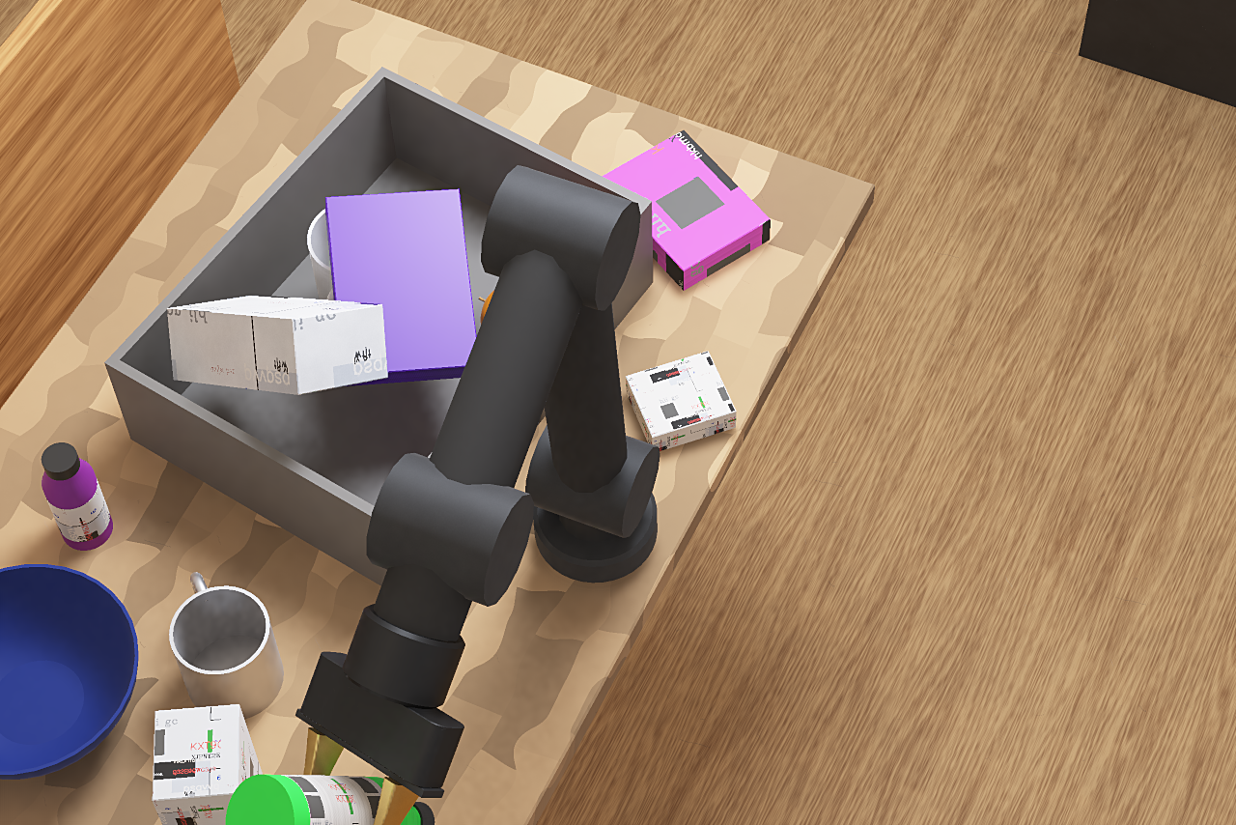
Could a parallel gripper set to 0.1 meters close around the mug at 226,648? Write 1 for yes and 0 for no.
1

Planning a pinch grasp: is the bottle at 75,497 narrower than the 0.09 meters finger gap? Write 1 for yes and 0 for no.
1

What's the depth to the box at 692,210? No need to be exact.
2.3 meters

